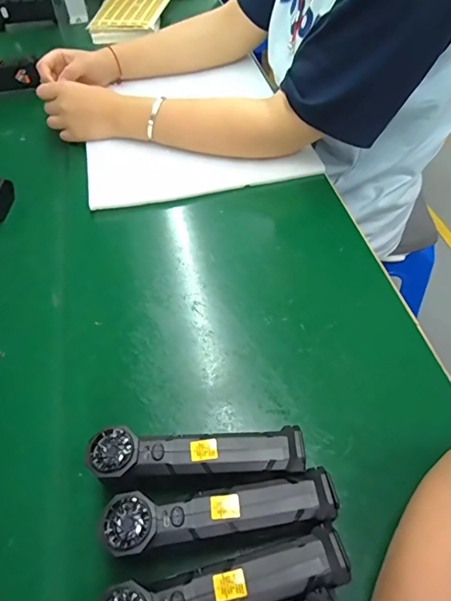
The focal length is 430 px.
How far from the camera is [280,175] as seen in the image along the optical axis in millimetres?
585

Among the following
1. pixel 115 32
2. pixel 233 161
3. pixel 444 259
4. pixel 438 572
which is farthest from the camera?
pixel 444 259

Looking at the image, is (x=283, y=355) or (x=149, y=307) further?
(x=149, y=307)

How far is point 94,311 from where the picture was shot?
46.3 centimetres

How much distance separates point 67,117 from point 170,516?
1.832 ft

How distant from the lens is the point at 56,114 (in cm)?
62.8

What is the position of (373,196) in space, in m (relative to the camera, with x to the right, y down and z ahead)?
(0.239, -0.168, 0.685)

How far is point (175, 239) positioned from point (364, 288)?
22.7 centimetres

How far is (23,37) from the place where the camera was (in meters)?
0.96

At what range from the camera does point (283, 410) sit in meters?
0.38

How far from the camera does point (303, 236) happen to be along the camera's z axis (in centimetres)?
52.6

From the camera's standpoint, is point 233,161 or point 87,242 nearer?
point 87,242

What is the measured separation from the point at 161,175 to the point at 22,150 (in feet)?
0.81

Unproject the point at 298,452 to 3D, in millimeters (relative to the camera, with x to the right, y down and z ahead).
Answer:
(52, 108, 300)

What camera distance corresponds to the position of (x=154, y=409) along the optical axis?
39.2cm

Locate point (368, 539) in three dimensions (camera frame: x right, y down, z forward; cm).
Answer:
(10.9, 18.2, 32.2)

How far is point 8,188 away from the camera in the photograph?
0.59 meters

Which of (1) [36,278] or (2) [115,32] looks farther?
(2) [115,32]

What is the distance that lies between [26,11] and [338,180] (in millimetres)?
795

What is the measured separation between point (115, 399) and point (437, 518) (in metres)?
0.27

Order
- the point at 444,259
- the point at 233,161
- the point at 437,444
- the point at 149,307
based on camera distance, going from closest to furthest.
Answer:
the point at 437,444
the point at 149,307
the point at 233,161
the point at 444,259

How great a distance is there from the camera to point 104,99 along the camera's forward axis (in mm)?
596

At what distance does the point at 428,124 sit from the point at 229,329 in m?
0.40
